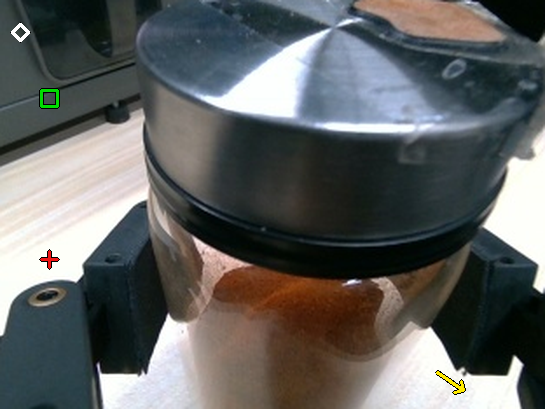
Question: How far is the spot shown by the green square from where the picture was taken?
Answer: 20 cm

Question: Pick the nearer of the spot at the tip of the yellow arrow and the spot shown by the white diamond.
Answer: the spot at the tip of the yellow arrow

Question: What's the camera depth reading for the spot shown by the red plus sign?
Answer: 16 cm

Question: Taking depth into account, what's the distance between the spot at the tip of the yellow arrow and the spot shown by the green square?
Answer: 23 cm

